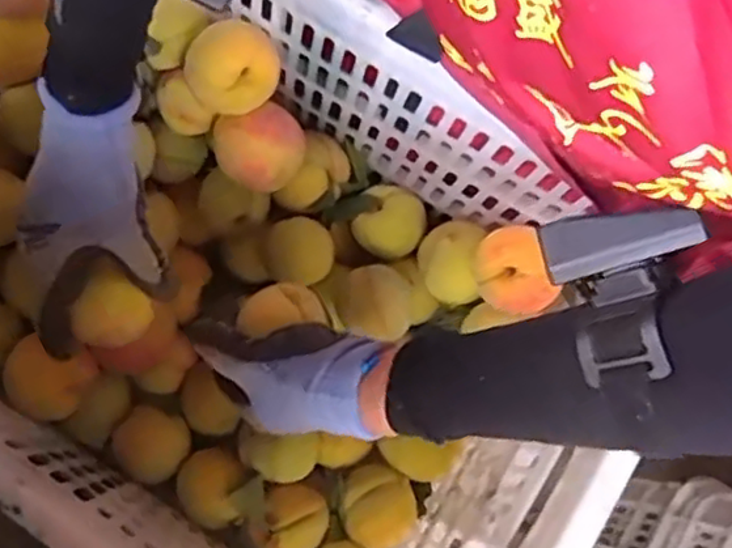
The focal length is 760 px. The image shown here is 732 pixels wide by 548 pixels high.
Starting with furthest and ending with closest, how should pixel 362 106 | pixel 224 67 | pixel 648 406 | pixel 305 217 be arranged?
pixel 305 217 → pixel 362 106 → pixel 224 67 → pixel 648 406

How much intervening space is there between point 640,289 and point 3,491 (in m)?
0.32

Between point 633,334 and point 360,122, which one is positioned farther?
point 360,122

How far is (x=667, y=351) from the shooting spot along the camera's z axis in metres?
0.34

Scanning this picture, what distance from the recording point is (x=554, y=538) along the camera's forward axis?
1.344 feet

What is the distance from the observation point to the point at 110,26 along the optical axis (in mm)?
405

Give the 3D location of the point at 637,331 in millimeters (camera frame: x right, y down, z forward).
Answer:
(113, 25, 352)

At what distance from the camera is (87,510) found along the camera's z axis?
15.85 inches

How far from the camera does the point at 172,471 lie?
0.59 meters

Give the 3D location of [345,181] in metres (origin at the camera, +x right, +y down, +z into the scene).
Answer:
(-0.021, -0.075, 0.617)

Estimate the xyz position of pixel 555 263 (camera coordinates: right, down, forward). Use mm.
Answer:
(86, -5, 380)

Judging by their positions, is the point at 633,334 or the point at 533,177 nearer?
the point at 633,334

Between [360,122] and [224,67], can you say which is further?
[360,122]

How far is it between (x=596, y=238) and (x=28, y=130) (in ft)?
1.37

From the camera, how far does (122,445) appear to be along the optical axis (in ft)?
1.92

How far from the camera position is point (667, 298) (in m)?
0.36

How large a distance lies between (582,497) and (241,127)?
31.7cm

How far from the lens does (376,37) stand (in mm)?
458

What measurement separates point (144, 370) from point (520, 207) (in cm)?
30.8

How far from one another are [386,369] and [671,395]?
0.15 meters

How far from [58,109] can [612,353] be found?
31.6cm

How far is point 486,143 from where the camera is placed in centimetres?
49.9

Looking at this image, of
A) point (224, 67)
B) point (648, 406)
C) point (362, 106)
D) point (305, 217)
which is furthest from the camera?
point (305, 217)
